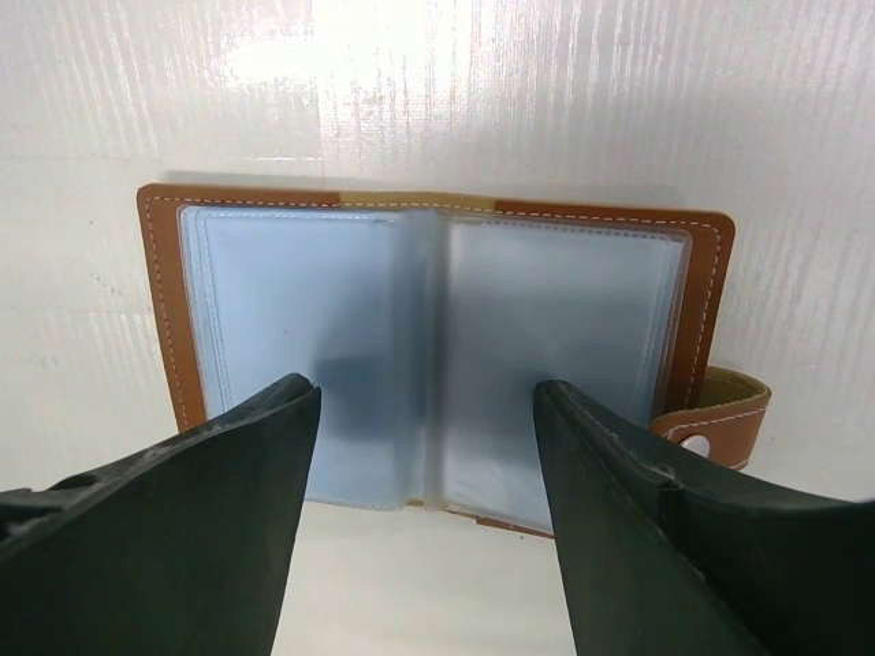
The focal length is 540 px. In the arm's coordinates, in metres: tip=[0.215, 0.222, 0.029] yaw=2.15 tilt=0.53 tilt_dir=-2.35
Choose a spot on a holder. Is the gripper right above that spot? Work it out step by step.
Holder: pixel (547, 315)
Going straight down, the gripper lands at: (431, 376)
Error right in the image: about 0.032 m
Error up in the image: about 0.021 m
Image right, in the arm's axes = (cos(yaw), sin(yaw)) = (cos(2.15), sin(2.15)) = (-0.547, 0.837)
Image up, in the arm's axes = (-sin(yaw), cos(yaw)) = (-0.837, -0.547)
Move = error right * image right + error up * image up = 0.032 * (-0.547, 0.837) + 0.021 * (-0.837, -0.547) = (-0.035, 0.015) m
Target = tip + move = (0.215, 0.222) + (-0.035, 0.015) = (0.180, 0.237) m
Distance to move = sqrt((-0.035)^2 + 0.015^2) = 0.038 m
Lined up (within 0.02 m)? 0.038 >= 0.02, so no
